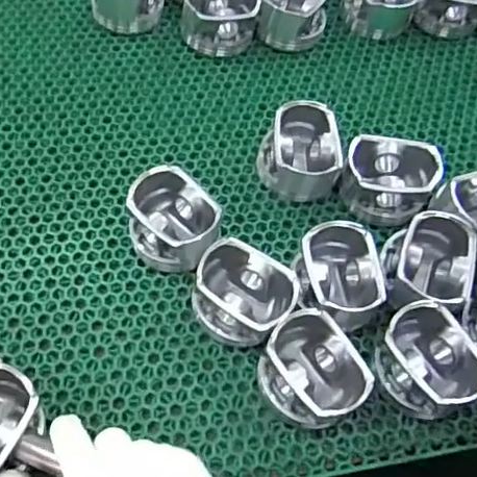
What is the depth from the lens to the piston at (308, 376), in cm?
43.7
